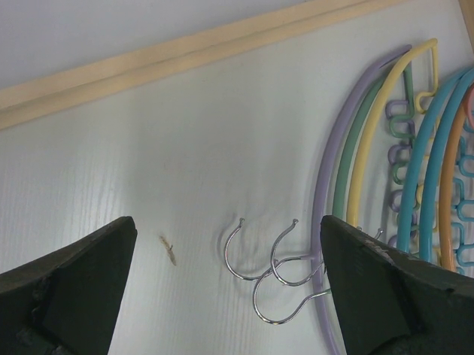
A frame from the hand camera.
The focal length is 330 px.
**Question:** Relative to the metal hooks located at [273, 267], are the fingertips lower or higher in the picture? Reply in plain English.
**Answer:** In the picture, the fingertips appear higher than the metal hooks located at [273, 267].

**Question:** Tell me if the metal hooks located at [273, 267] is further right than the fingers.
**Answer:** Yes

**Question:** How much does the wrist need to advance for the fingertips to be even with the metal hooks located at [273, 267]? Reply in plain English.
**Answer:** The along-axis distance from the fingertips to the metal hooks located at [273, 267] works out to 5.0cm.

